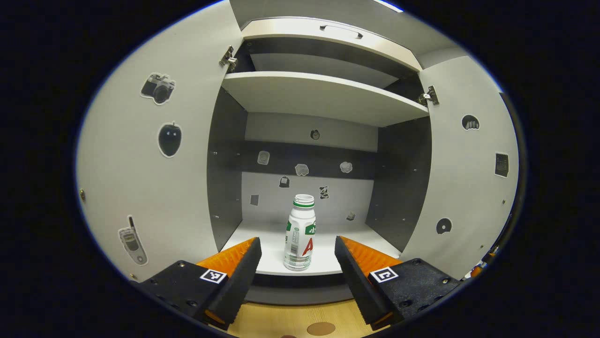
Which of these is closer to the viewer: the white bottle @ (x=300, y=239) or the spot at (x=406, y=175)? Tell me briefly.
The white bottle @ (x=300, y=239) is closer.
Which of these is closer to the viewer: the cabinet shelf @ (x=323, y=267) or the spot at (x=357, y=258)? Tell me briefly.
The spot at (x=357, y=258) is closer.
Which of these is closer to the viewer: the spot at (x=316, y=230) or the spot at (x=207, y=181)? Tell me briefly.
The spot at (x=207, y=181) is closer.
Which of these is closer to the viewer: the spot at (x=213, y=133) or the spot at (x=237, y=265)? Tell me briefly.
The spot at (x=237, y=265) is closer.
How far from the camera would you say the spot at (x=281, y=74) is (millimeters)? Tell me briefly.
Estimated at 218 mm.
